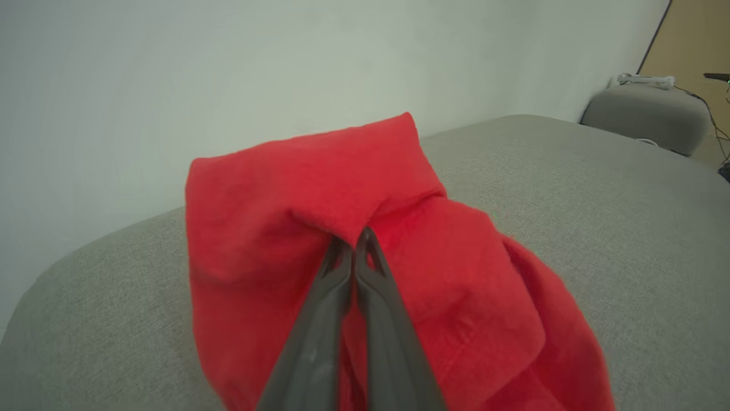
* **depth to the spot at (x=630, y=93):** 1.194 meters
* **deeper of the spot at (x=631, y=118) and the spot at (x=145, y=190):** the spot at (x=631, y=118)
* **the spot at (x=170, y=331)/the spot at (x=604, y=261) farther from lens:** the spot at (x=604, y=261)
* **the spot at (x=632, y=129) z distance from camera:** 1.227 meters
